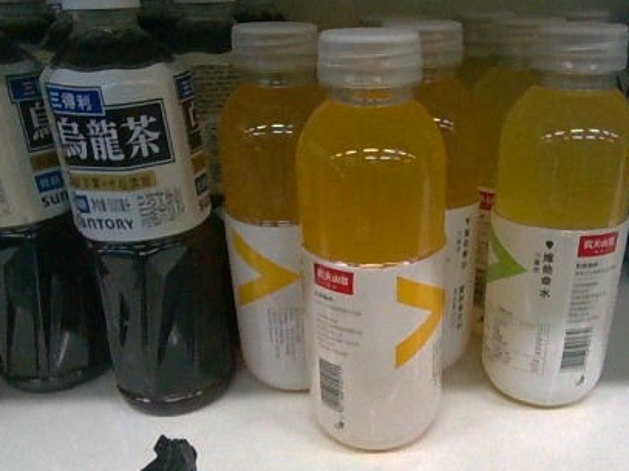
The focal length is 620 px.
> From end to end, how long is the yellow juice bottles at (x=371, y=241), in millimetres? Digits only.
181
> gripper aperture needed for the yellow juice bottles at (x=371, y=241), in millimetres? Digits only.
60
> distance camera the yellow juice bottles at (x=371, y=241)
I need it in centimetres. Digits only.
24
